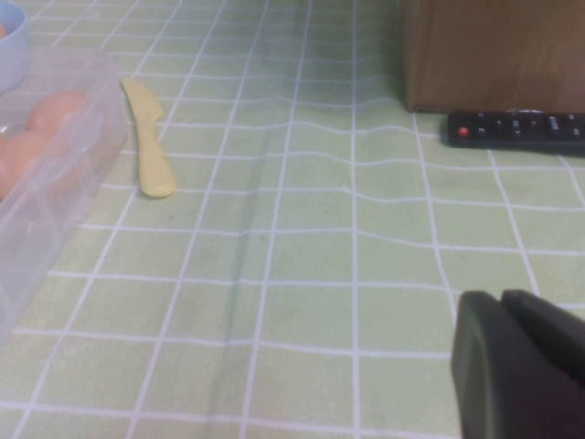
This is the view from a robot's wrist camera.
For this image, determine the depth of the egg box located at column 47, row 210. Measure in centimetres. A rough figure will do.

30 centimetres

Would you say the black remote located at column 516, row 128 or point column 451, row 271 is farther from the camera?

the black remote located at column 516, row 128

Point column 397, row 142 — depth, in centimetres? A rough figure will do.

39 centimetres

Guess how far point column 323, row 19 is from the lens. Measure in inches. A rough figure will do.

22 inches

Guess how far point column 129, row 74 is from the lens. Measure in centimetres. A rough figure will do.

48 centimetres

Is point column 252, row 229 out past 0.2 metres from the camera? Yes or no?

yes

